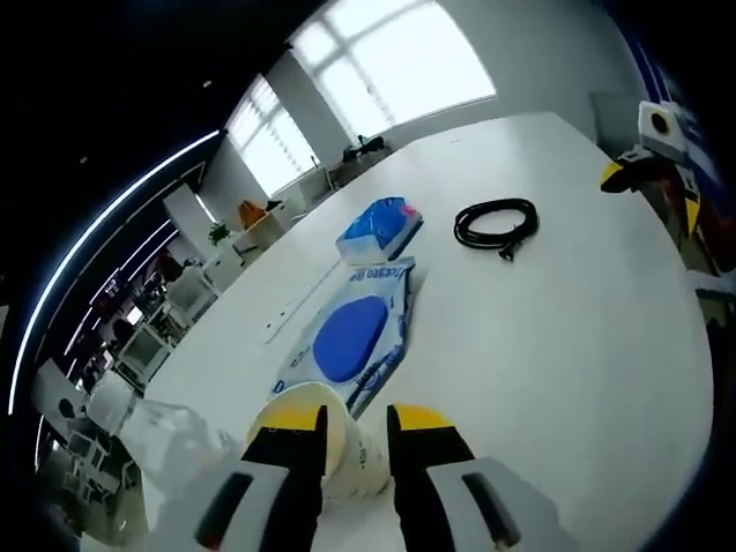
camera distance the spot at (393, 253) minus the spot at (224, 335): -12 cm
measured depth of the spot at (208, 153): 431 cm
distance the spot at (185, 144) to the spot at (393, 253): 514 cm
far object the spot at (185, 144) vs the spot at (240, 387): The spot at (185, 144)
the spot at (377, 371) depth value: 22 cm
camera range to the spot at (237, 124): 366 cm
